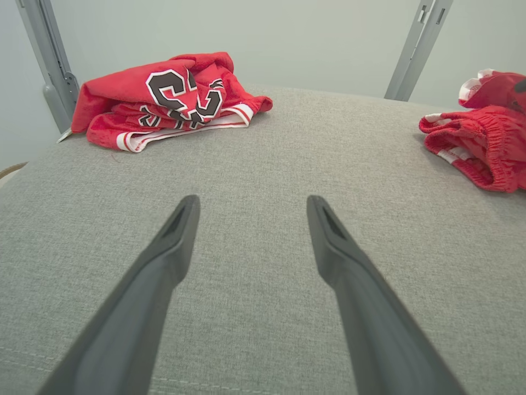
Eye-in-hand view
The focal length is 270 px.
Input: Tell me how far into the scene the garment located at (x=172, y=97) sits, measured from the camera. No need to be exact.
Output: About 30 centimetres.
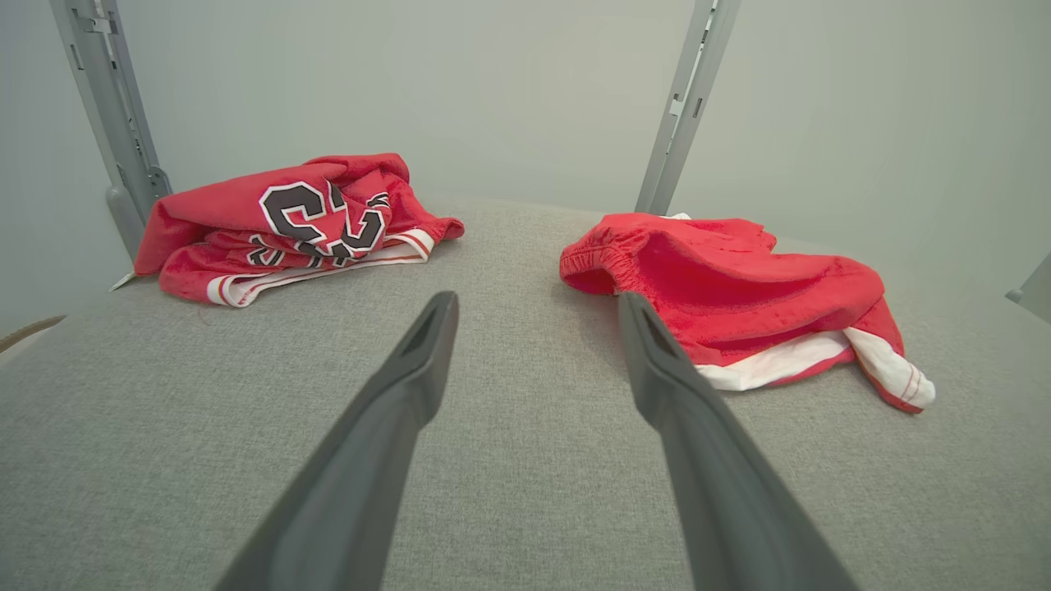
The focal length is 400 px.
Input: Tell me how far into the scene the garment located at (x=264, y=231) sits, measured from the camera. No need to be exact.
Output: About 28 centimetres.
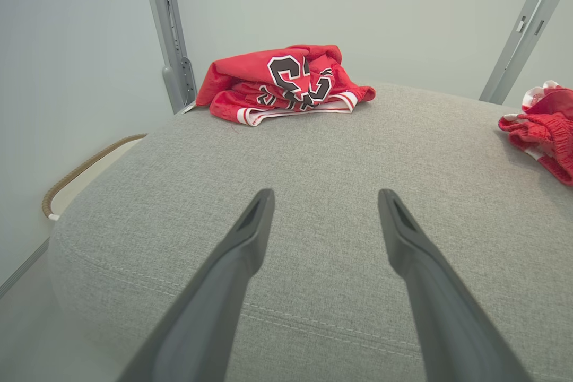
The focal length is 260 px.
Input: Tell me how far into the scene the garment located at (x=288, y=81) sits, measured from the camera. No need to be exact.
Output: About 33 centimetres.
